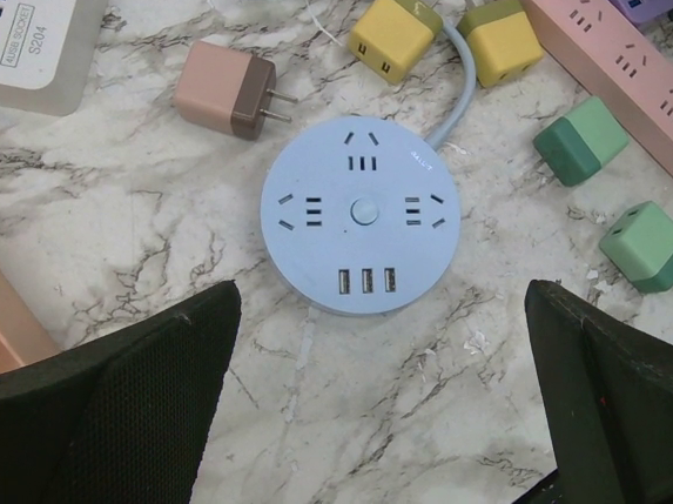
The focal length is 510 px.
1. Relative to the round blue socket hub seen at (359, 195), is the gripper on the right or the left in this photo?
right
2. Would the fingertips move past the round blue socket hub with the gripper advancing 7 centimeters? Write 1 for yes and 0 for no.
0
